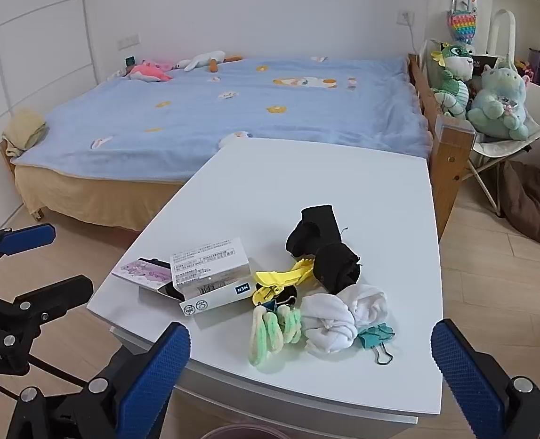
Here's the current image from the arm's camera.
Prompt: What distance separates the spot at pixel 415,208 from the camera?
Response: Close to 32.5 centimeters.

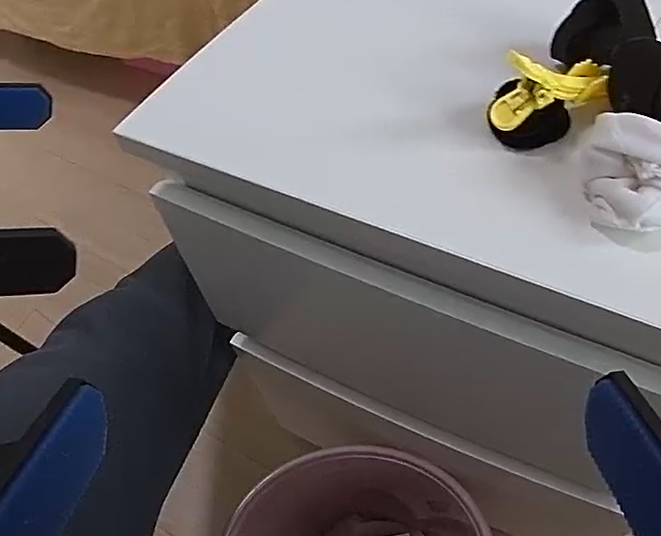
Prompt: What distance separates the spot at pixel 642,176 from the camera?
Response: Close to 19.8 centimeters.

